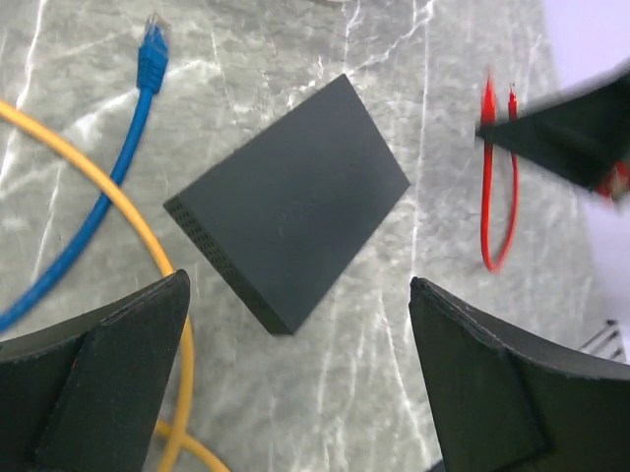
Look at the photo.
1. Next, the distance between the spot at pixel [444, 219] and the spot at pixel [123, 190]. Report lengths in cm. Round it. Just the number.
28
2. How far off is the spot at pixel [338, 292] from whoever took this picture (cm)? Round it. Just the number.
27
3. Say the depth of the spot at pixel [152, 169]. Report lengths in cm. Round it. Just the number.
21
4. What's the distance to the spot at pixel [123, 190] from the camera position (cm)? Round it. Just the number.
20
